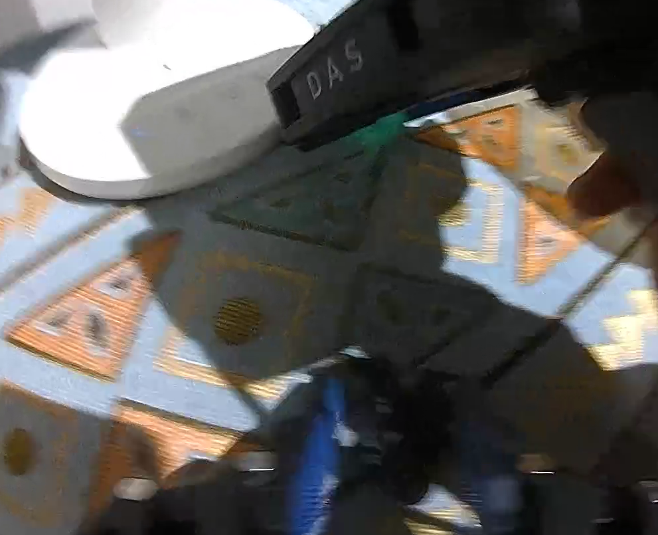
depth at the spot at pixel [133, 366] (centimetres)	12.5
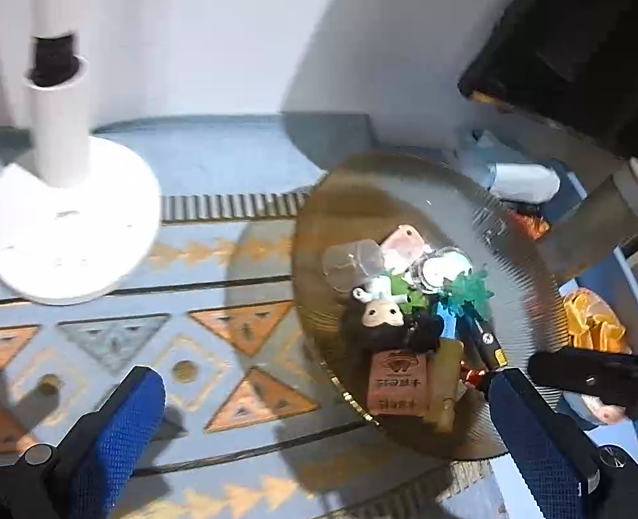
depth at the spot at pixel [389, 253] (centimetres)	36.6
